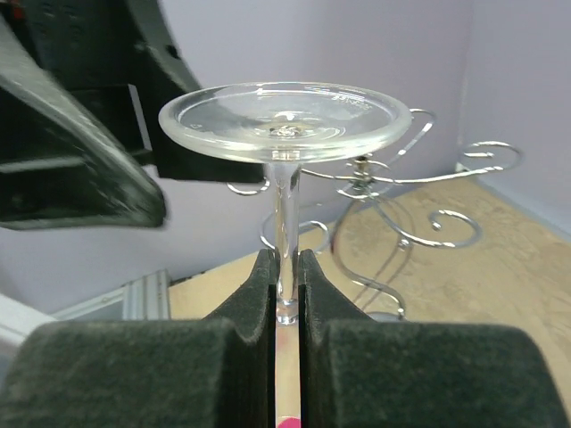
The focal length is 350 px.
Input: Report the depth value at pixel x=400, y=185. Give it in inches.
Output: 32.9
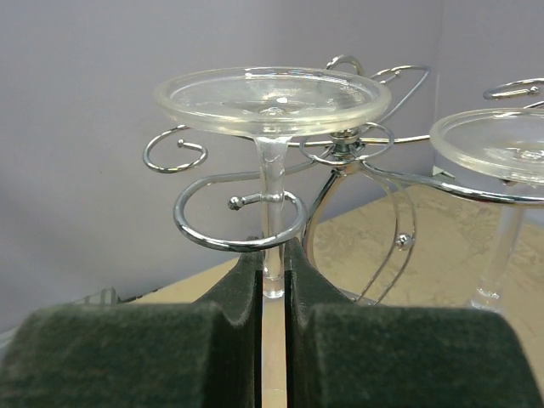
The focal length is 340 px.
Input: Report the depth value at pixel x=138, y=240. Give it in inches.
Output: 23.9
